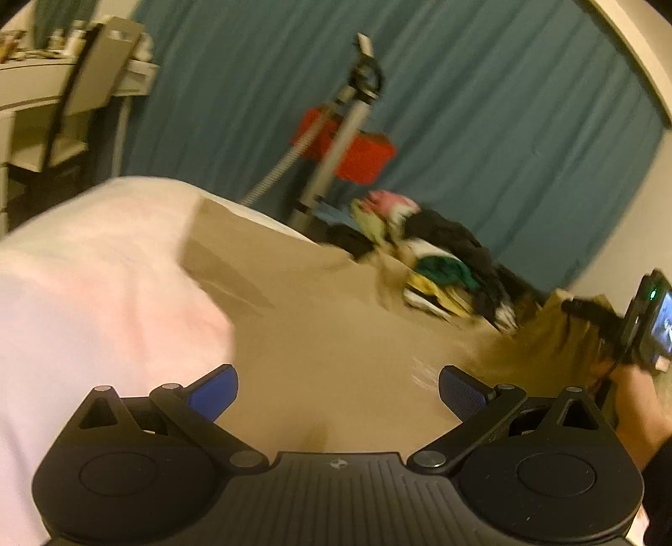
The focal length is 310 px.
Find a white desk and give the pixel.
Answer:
(42, 92)

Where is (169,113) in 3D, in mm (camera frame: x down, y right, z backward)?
(-928, -892, -1276)

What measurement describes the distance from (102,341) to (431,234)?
1121 mm

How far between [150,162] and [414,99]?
1429mm

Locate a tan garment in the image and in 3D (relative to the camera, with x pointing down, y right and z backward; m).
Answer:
(328, 319), at (0.035, -0.012, -0.368)

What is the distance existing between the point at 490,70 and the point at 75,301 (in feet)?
5.675

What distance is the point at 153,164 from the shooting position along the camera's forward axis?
4.634ft

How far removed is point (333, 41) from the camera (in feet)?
3.675

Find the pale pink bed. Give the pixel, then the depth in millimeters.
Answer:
(84, 294), 219 millimeters

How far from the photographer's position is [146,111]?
1.253 metres

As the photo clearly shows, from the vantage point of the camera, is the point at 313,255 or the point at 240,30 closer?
the point at 313,255

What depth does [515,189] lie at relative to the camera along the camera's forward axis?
1435 mm

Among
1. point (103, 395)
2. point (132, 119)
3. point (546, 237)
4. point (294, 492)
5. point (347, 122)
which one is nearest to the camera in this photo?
point (294, 492)

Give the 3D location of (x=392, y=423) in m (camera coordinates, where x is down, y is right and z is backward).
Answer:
(0.138, 0.055, -0.299)

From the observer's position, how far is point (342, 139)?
2.877ft

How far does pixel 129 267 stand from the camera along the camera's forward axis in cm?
27.3

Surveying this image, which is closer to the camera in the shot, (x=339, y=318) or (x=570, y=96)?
(x=339, y=318)

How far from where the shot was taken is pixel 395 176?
1454 millimetres

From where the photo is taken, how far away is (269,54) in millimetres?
1154

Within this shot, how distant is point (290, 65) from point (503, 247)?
4.905ft
